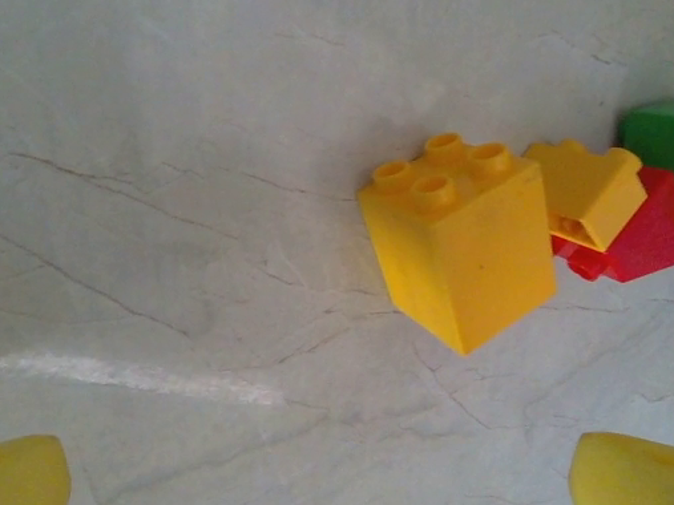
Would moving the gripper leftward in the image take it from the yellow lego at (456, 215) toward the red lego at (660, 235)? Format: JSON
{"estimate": "no"}
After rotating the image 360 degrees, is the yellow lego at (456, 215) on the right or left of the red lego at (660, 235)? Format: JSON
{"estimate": "left"}
